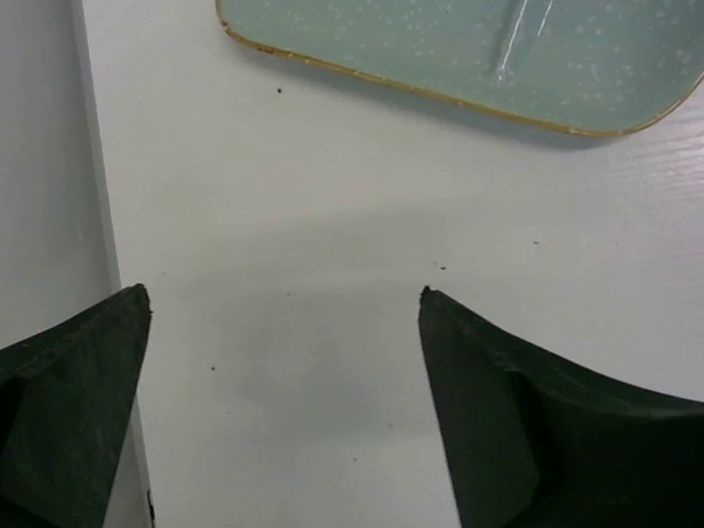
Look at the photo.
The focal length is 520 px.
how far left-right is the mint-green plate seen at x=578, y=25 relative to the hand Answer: right: 5 inches
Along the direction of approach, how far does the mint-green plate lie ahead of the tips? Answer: 5 inches
